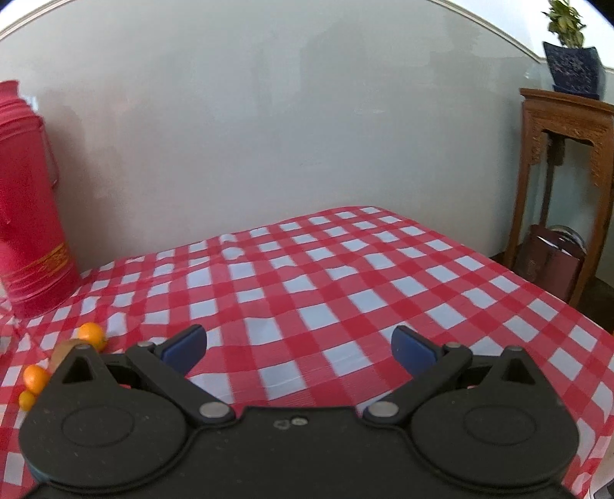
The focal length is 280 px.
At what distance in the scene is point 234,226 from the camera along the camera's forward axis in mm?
528

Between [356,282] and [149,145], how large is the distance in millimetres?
406

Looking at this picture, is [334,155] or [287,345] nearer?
[287,345]

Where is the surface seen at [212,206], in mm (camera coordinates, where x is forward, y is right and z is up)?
(501, -172, 80)

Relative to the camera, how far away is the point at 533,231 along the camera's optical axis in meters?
0.678

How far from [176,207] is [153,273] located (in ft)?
0.465

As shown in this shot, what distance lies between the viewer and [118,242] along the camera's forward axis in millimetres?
448

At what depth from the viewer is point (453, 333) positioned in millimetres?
237

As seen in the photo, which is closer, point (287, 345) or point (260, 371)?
point (260, 371)

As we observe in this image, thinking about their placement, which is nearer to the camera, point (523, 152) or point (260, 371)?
point (260, 371)

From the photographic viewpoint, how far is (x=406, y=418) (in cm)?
5.3

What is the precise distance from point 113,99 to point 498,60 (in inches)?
42.07

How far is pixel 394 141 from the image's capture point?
59.4 cm

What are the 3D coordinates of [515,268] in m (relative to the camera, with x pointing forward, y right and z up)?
(0.768, 0.694, -0.055)

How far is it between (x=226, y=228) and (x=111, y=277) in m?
0.232

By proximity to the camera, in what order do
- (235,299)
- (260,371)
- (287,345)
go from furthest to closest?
(235,299), (287,345), (260,371)

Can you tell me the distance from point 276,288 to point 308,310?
0.189ft

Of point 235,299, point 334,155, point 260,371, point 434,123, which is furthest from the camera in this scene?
point 434,123

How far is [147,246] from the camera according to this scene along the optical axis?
18.62 inches

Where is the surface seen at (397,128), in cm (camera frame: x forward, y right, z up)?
(58.6, 20.5, 27.5)

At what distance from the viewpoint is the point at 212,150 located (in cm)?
46.7

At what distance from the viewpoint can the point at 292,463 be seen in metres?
0.041

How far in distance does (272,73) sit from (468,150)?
1.888 feet
